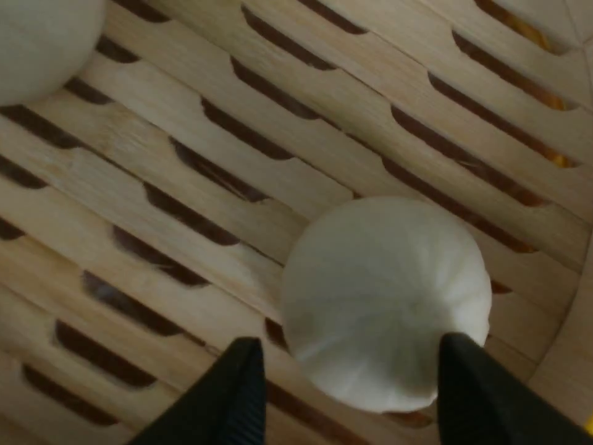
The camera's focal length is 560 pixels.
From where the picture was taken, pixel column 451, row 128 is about 16.3 centimeters away.
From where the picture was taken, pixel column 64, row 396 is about 15.1 centimeters away.
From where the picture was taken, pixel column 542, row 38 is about 15.8 centimeters away.
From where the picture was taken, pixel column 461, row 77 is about 16.4 centimeters away.
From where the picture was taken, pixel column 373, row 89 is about 16.3 centimeters away.
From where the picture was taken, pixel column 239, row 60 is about 16.0 centimeters away.
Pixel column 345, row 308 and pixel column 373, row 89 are 7.1 centimeters apart.
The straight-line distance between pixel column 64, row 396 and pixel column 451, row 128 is 13.0 centimeters.
